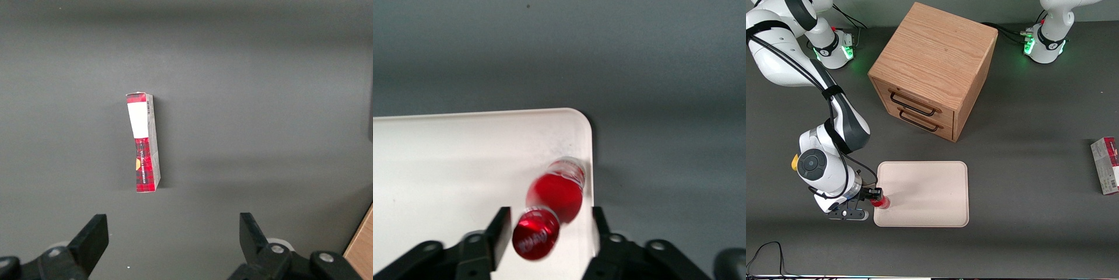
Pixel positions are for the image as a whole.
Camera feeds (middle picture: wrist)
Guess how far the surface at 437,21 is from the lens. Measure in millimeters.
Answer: 315 millimeters or so.
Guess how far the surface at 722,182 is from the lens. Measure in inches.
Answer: Roughly 11.6 inches.
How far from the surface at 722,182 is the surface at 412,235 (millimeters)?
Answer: approx 447 millimeters
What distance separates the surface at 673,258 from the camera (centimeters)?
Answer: Estimated at 8.9 centimeters.
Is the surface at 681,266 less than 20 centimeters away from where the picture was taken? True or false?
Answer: True.
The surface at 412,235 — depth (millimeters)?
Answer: Close to 334 millimeters.
